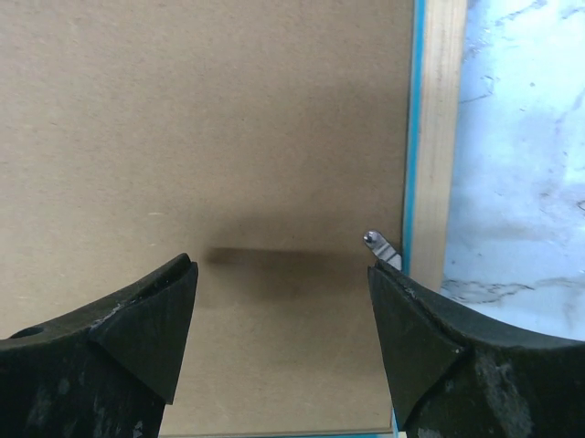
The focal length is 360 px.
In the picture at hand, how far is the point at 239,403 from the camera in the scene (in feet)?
0.590

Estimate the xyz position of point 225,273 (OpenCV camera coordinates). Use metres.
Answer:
(-0.031, 0.023, 0.159)

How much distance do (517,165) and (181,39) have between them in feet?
0.458

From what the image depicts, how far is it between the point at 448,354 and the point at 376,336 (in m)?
0.100

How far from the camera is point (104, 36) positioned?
133 millimetres

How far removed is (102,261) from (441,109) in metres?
0.155

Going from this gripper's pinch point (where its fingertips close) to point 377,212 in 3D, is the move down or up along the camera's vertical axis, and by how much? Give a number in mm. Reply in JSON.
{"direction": "up", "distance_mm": 23}

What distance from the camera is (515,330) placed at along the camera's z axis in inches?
2.92

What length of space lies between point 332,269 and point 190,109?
8.8 centimetres

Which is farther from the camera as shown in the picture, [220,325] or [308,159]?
[220,325]

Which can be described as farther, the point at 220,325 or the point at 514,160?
the point at 220,325

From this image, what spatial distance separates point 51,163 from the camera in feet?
0.481

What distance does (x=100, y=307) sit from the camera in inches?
3.65

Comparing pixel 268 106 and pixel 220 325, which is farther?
pixel 220 325

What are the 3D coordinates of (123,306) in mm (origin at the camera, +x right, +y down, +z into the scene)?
(-45, 22, 94)

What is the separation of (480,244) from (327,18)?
11.3 centimetres

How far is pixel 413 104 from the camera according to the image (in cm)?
13.6

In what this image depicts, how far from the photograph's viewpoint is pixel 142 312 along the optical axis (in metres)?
0.097

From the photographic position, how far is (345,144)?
5.62 inches

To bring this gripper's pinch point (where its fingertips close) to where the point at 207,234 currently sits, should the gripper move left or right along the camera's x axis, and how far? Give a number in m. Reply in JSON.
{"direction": "left", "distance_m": 0.032}

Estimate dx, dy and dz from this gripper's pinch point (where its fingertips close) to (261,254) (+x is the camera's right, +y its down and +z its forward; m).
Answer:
(-0.009, -0.005, 0.007)

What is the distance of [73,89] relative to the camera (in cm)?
13.9

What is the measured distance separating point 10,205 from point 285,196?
0.389 ft

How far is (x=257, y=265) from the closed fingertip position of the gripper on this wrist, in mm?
14

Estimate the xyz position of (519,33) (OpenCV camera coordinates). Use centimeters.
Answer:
(8.1, -6.9, 12.9)
